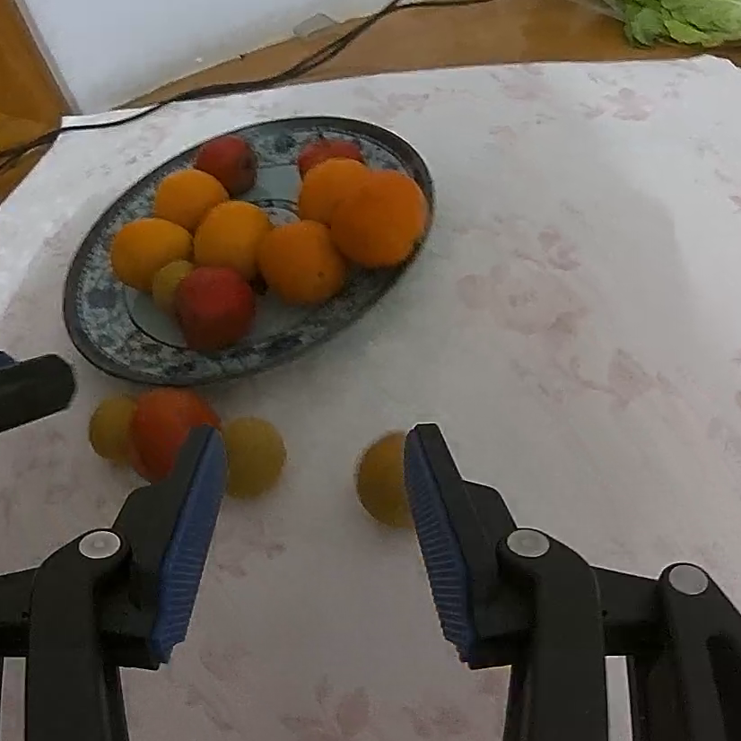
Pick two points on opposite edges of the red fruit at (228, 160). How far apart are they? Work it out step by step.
True span ≈ 3.1 cm
Endpoints: (206, 143), (254, 181)
Apparent span = √((254 − 206)² + (181 − 143)²) = 61 px
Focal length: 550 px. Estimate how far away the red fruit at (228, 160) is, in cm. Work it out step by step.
Depth = focal length × true span ÷ apparent span = 550 × 3.1 ÷ 61 = 28.0 cm
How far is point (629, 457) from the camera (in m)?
0.14
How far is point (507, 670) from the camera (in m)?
0.11
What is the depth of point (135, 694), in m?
0.13
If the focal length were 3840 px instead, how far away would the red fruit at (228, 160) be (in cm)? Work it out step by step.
Depth = focal length × true span ÷ apparent span = 3840 × 3.1 ÷ 61 = 195.1 cm
